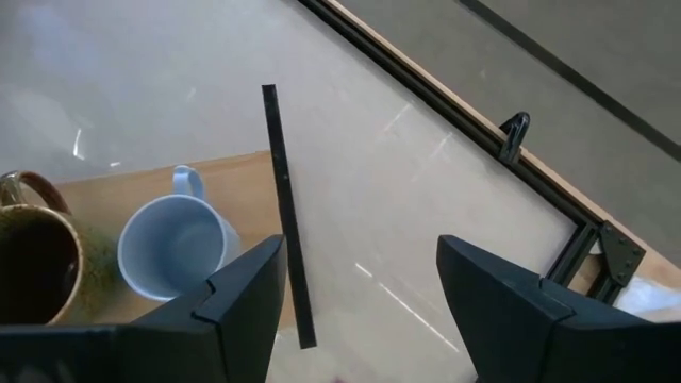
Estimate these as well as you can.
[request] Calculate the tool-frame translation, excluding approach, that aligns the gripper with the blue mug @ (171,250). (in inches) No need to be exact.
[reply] Go 7in to the left and 5in down.
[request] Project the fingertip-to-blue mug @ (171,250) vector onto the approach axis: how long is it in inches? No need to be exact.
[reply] That'd be 9in.
